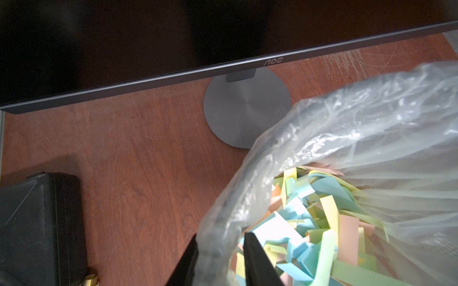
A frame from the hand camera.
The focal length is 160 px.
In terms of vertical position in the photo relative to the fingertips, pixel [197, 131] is further up.
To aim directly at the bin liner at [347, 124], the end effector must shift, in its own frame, up.
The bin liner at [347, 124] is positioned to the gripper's right.
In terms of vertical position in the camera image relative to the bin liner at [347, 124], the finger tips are further down.
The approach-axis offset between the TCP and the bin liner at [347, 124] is 3.9 cm.
